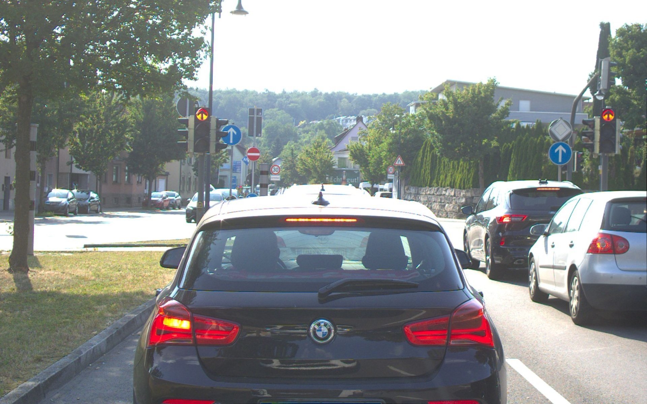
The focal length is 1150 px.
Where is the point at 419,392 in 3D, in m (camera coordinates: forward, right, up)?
(4.84, 0.41, -0.81)

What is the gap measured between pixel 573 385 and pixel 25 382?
4060 millimetres

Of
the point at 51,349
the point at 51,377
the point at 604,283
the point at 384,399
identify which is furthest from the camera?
the point at 604,283

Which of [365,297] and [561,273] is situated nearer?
[365,297]

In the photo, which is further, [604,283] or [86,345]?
[604,283]

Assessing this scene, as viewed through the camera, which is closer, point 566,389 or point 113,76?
point 566,389

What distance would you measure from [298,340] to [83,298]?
946cm

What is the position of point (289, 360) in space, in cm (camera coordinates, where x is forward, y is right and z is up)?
(486, -13, -68)

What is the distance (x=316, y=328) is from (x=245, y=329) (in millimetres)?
360

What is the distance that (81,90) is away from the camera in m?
15.7

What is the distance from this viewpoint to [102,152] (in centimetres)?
7604

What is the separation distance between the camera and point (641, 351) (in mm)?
10673

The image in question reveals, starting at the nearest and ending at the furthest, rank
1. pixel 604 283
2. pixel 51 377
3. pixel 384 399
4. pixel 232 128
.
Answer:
pixel 384 399
pixel 51 377
pixel 604 283
pixel 232 128

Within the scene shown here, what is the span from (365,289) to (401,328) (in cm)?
23

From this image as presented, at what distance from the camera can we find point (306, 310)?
4.88 metres

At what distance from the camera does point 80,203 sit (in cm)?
6659

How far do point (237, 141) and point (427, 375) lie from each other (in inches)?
1109

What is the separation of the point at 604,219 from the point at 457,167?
5971 cm

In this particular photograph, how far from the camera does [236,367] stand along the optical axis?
16.0 ft

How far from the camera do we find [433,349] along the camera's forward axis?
498 centimetres

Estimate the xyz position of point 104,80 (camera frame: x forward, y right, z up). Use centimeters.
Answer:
(1597, -300, 161)

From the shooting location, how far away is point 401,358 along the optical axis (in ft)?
16.0

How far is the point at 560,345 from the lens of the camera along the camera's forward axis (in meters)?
11.2
